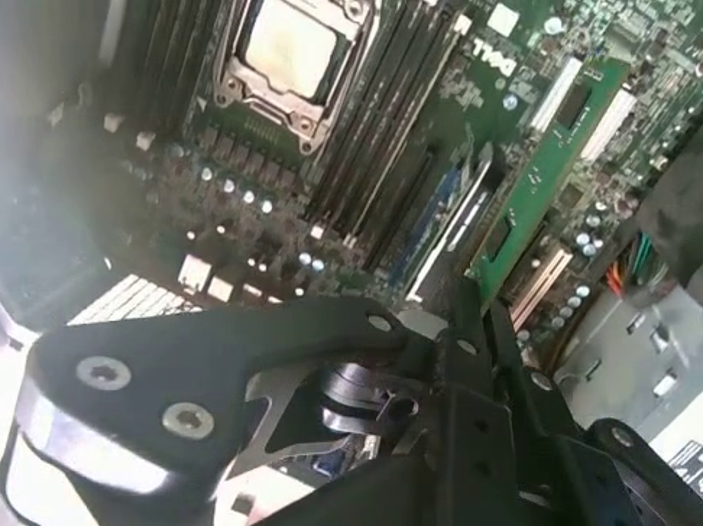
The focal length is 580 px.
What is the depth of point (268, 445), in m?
0.103
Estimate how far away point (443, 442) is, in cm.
8.8
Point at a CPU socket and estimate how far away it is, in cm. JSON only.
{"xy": [294, 51], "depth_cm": 31.6}
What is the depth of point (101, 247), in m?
0.361
